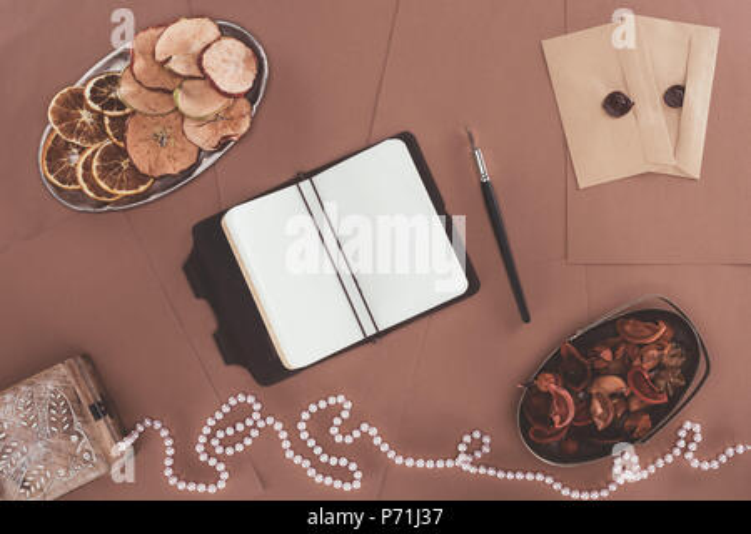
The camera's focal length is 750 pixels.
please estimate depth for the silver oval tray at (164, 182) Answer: 640 mm
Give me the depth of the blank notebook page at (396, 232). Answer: 634 mm
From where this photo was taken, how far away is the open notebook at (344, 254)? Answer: 632 mm
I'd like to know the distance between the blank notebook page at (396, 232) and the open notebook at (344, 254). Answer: 48 mm
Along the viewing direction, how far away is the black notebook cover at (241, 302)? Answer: 637 mm
